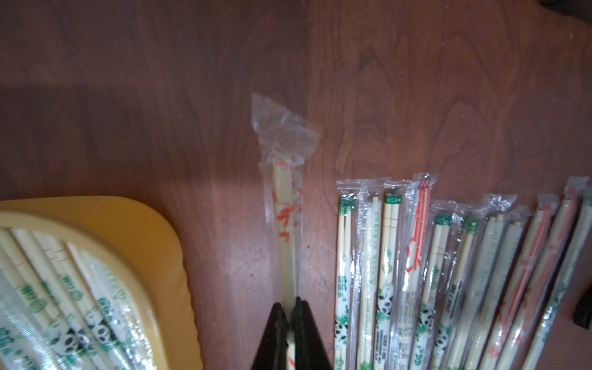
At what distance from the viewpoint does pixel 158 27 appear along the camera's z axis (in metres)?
0.119

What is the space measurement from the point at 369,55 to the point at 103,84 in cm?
16.3

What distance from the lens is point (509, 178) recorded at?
0.161m

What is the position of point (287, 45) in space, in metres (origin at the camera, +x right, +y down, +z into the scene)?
(-0.003, -0.081, 0.126)

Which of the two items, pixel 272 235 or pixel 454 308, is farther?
pixel 454 308

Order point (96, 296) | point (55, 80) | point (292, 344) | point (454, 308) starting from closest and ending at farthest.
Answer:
point (292, 344), point (55, 80), point (96, 296), point (454, 308)

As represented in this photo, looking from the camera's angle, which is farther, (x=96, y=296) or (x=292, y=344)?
(x=96, y=296)

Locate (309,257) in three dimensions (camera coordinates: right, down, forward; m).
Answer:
(0.013, 0.052, 0.163)

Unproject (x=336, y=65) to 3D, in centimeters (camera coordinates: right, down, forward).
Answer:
(2.8, -7.2, 13.1)

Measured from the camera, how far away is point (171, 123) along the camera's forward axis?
5.16 inches

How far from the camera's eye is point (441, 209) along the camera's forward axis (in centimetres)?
16.2

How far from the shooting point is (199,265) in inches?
6.14

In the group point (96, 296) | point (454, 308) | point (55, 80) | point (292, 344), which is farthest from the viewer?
point (454, 308)

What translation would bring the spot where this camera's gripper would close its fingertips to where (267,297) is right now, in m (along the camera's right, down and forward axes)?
(-0.021, 0.034, 0.074)

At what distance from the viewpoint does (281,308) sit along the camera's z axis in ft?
0.271

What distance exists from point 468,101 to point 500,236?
11.2 centimetres

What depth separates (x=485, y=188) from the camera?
0.531 ft

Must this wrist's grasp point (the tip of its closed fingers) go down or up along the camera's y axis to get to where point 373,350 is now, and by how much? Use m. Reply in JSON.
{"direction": "down", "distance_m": 0.092}

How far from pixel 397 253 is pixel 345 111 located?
114 millimetres

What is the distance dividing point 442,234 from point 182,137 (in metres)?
0.206

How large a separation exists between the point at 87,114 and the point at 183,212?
7.8cm

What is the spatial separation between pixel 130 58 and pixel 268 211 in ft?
0.394

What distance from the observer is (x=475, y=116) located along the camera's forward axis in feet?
0.483

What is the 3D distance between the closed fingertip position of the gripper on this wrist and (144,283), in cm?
6.9

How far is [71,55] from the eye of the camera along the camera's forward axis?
0.387 ft

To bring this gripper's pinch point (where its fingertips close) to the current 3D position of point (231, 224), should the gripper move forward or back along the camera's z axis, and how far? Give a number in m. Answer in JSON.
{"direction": "forward", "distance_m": 0.055}

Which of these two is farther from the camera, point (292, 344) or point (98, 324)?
point (98, 324)
